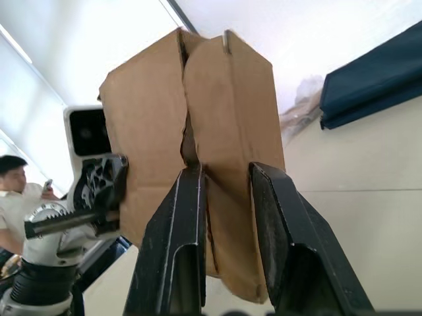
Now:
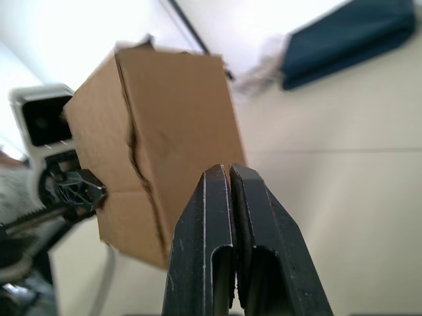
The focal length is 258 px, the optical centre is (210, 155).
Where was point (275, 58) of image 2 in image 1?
[311, 98]
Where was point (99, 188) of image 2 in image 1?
moved
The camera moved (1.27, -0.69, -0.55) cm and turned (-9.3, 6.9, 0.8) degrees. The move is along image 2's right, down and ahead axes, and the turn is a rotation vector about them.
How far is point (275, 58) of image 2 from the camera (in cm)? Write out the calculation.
Match in image 1: (311, 98)
Lens distortion: small
Without the rotation = (311, 98) rotated by (9.3, -6.9, -0.8) degrees = (280, 54)
Disparity in x = 280 − 275 = 5 px, too small to triangulate
Depth ≈ 64.1 cm
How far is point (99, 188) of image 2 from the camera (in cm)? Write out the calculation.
Match in image 1: it moved, so can't triangulate
Depth ≈ 15.6 cm
